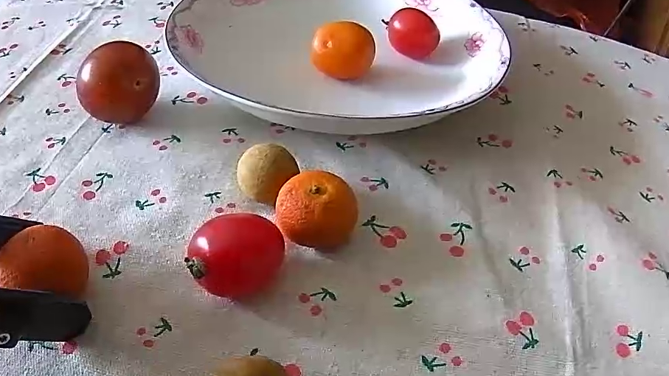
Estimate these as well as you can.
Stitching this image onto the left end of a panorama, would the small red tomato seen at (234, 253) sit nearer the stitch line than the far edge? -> no
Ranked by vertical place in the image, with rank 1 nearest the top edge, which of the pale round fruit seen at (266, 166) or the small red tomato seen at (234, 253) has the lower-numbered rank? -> the pale round fruit
